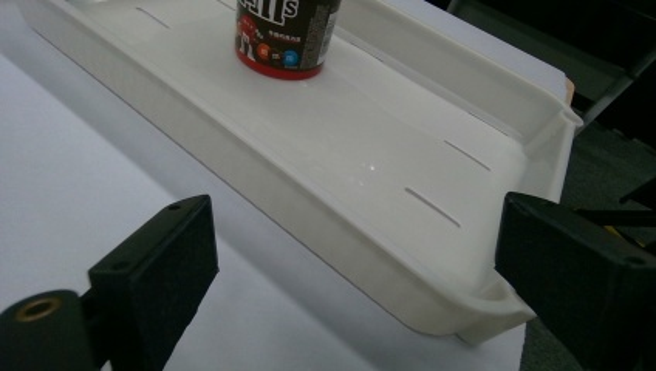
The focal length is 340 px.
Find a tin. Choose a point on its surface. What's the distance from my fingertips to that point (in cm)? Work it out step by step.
Where the fingertips would meet: pixel (354, 204), depth ≈ 11.2 cm
Tin: pixel (287, 36), depth ≈ 20.6 cm
Ahead = object depth - fingertip depth = 20.6 - 11.2 = 9.4 cm
Right of the fingertips ≈ -3.4 cm
Down from the fingertips ≈ -9.8 cm
Straight-line distance = √(ahead² + right² + down²) = √(9.4² + (-3.4)² + (-9.8)²) = 14.0 cm
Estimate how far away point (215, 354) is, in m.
0.119
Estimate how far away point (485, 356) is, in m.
0.144
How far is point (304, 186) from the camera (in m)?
0.126
